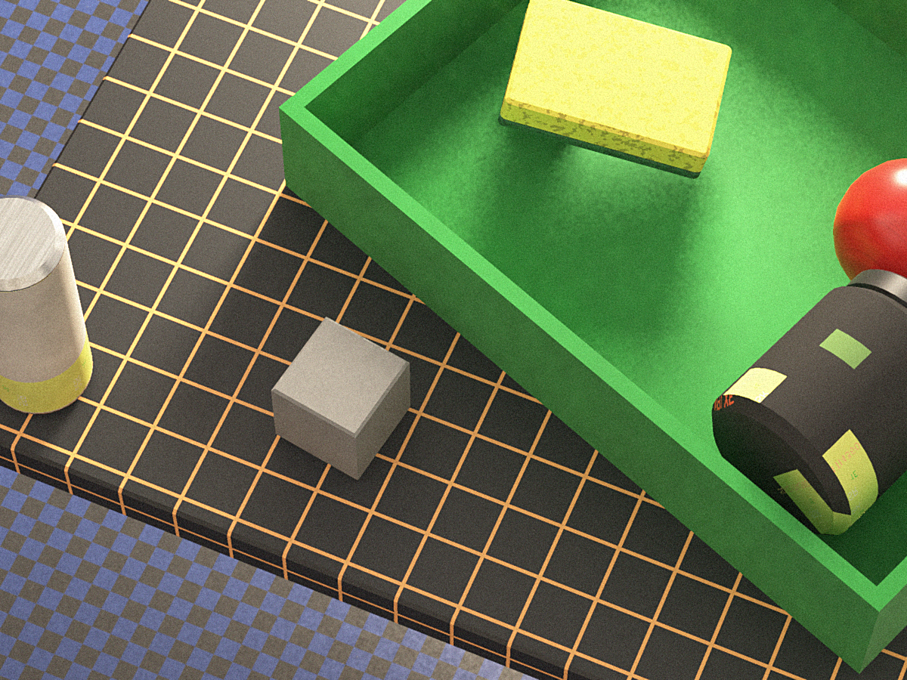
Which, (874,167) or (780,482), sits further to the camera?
(874,167)

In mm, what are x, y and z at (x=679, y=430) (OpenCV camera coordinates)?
(109, 43, 1415)

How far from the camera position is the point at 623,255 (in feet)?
5.071

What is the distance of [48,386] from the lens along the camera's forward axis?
4.839 ft

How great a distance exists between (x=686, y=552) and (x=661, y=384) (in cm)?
9.3

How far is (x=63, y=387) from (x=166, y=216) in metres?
0.126

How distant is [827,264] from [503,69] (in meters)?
0.208

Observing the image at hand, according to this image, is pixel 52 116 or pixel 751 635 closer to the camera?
pixel 751 635

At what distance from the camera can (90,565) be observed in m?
2.170

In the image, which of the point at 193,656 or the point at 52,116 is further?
the point at 52,116

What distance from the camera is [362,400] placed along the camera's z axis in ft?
4.761

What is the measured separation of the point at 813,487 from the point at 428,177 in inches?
11.40

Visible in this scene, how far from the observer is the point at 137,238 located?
155.3 centimetres

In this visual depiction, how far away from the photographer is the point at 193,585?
7.094 ft

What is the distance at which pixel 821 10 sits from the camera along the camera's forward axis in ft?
5.320

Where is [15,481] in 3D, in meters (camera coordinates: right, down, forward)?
(-0.327, 0.106, 2.203)

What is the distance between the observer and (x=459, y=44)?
159.9 centimetres
